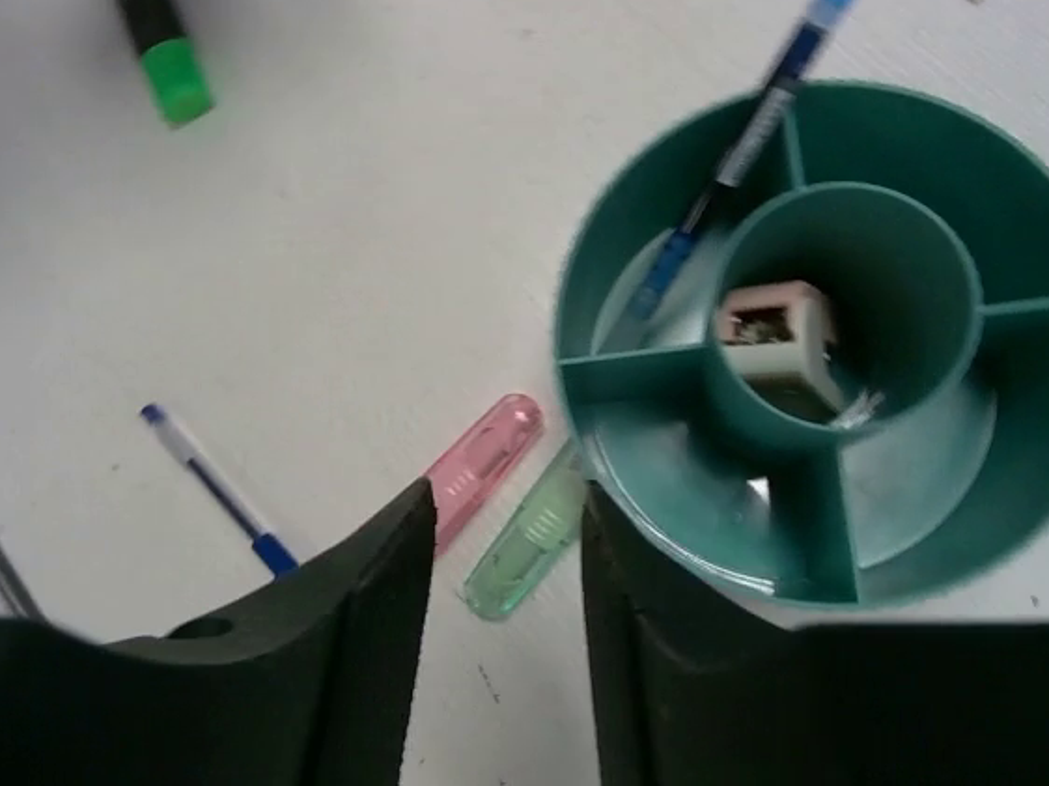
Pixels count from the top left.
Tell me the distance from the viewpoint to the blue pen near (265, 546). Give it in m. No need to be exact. 0.31
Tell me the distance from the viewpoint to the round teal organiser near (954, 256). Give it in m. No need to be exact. 0.17
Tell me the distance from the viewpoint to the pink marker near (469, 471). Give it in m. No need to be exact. 0.30
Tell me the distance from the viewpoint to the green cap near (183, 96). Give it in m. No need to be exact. 0.34
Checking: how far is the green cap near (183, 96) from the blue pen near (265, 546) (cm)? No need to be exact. 21
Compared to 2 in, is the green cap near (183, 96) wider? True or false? false
